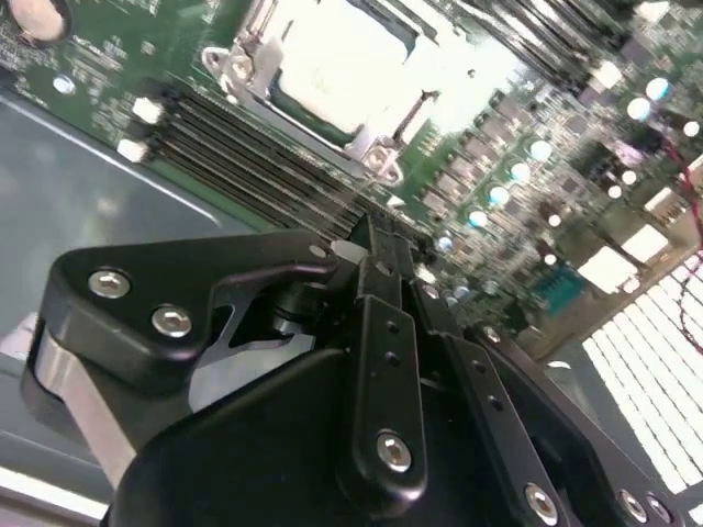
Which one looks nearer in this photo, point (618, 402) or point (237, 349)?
point (237, 349)

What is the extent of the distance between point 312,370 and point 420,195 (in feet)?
0.480

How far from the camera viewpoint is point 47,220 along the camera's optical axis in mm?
198

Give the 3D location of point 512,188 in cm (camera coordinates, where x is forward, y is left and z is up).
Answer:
(20.9, -7.8, 3.5)

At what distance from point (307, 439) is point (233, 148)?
0.164 m

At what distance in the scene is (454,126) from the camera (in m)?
0.194

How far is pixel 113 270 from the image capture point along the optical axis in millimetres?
73

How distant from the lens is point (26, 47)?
7.24 inches

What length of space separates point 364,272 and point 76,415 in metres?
0.069

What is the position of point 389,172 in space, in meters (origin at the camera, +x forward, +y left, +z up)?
(0.207, -0.019, 0.042)

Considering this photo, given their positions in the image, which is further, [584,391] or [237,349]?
[584,391]

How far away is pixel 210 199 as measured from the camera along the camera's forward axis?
0.216 metres

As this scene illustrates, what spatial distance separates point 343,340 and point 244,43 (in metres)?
0.139

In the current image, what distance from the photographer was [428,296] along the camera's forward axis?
0.400ft

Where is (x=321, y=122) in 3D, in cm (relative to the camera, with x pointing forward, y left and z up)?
(19.1, 1.2, 6.1)

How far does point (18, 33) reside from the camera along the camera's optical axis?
181 mm

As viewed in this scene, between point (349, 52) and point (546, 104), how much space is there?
0.289 feet

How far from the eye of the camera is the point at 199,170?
20.7 cm

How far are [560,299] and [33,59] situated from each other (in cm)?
27.4

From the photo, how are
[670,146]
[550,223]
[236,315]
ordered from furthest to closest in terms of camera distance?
[550,223]
[670,146]
[236,315]

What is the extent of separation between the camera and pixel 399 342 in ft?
0.291

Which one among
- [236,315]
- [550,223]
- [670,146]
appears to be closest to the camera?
[236,315]
